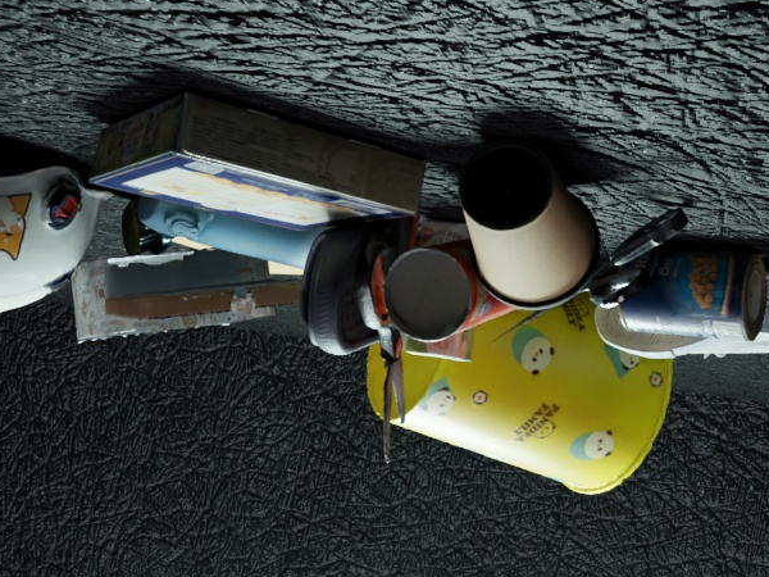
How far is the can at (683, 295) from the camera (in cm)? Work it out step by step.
Edge pixels: (616, 307), (763, 316)
Real size parallel to the image plane ≈ 12.5 cm
Size in the image = √((763 - 616)² + (316 - 307)²) = 147 px
Focal length ≈ 1180 px
Distance from the camera = focal length · real size / size in the image = 1180 · 12.5 / 147 = 100.3 cm
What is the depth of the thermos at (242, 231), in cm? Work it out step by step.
Edge pixels: (138, 217), (312, 247)
Real size parallel to the image plane ≈ 15.3 cm
Size in the image = √((312 - 138)² + (247 - 217)²) = 177 px
Distance from the camera = focal length · real size / size in the image = 1180 · 15.3 / 177 = 102.0 cm
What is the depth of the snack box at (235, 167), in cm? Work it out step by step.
Edge pixels: (101, 133), (418, 201)
Real size parallel to the image plane ≈ 23.2 cm
Size in the image = √((418 - 101)² + (201 - 133)²) = 324 px
Distance from the camera = focal length · real size / size in the image = 1180 · 23.2 / 324 = 84.5 cm
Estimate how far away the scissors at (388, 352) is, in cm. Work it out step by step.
Edge pixels: (399, 220), (383, 461)
Real size parallel to the image plane ≈ 19.2 cm
Size in the image = √((399 - 383)² + (461 - 220)²) = 242 px
Distance from the camera = focal length · real size / size in the image = 1180 · 19.2 / 242 = 93.6 cm
